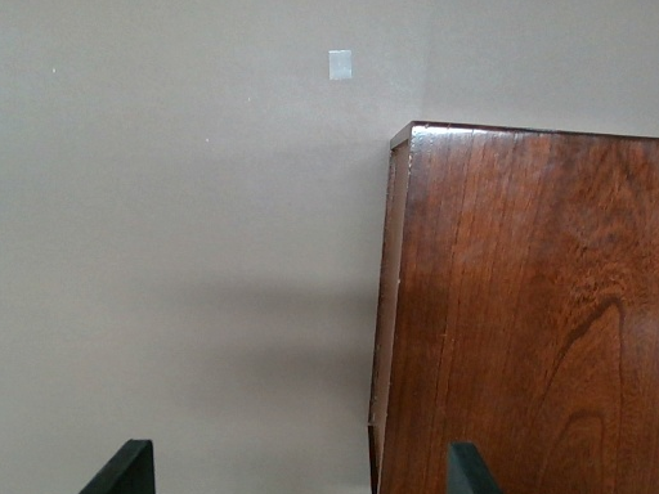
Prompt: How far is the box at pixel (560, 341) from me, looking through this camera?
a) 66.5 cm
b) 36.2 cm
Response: b

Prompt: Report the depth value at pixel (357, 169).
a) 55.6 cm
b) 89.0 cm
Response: a

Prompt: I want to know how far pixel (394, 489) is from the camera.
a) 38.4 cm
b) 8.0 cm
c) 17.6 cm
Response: a

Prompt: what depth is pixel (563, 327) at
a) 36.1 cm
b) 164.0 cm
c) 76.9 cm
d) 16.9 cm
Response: a

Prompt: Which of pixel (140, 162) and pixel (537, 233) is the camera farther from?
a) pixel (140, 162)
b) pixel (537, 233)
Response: a

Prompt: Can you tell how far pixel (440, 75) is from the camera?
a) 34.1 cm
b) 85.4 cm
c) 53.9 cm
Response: c

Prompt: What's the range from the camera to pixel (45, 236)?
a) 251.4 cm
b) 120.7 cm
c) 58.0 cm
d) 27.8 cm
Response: c

